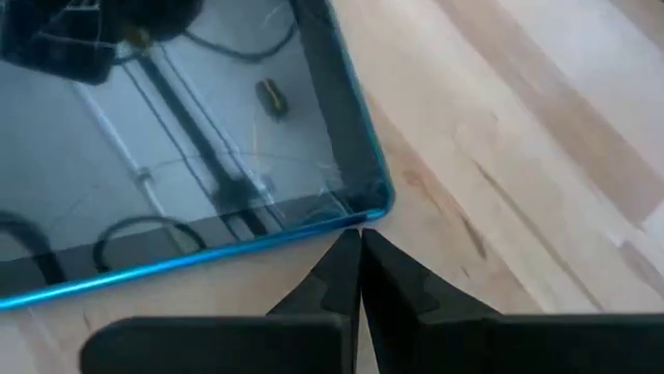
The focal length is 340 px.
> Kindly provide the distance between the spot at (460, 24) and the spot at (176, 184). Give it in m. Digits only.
0.153
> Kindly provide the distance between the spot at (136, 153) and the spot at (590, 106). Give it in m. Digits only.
0.214
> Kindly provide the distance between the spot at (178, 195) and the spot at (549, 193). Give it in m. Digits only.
0.156
